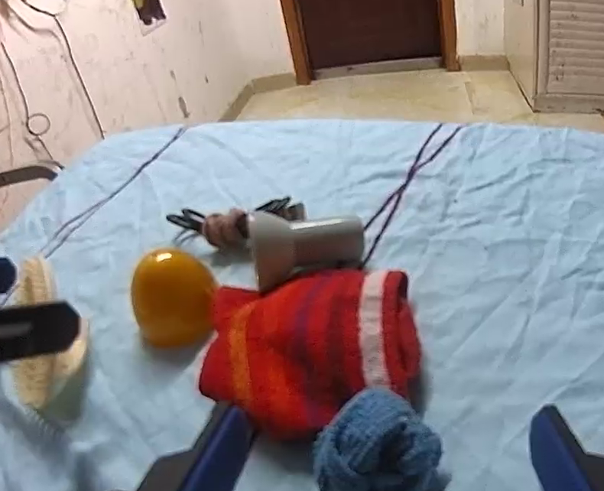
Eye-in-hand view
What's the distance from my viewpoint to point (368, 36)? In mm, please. About 2387mm
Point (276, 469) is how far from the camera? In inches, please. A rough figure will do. About 5in
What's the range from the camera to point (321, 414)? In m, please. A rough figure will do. About 0.13m
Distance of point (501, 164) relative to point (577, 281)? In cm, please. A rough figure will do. About 9cm
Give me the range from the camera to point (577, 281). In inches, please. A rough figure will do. About 6in
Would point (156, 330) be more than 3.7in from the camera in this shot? Yes
